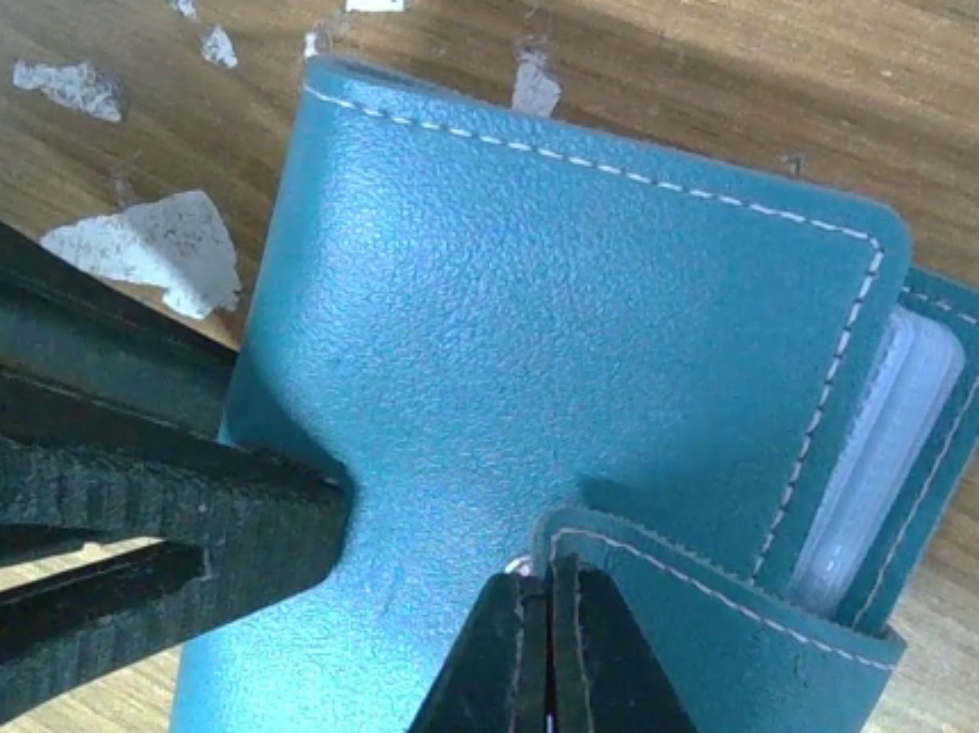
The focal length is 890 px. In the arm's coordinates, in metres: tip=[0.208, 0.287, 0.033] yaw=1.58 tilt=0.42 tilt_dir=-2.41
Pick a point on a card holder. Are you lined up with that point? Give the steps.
Card holder: at (554, 340)
Going straight down, the gripper lands at: (600, 538)
Error right in the image ≈ -0.001 m
Error up in the image ≈ 0.030 m
Image right, in the arm's axes = (cos(yaw), sin(yaw)) = (cos(1.58), sin(1.58)) = (-0.009, 1.000)
Image up, in the arm's axes = (-sin(yaw), cos(yaw)) = (-1.000, -0.009)
Move = error right × image right + error up × image up = -0.001 × (-0.009, 1.000) + 0.030 × (-1.000, -0.009) = (-0.030, -0.001) m
Goal = tip + move = (0.208, 0.287) + (-0.030, -0.001) = (0.178, 0.286) m
Length of the move = √((-0.030)² + (-0.001)²) = 0.030 m
Lined up (within 0.02 m)? 0.030 ≥ 0.02, so no
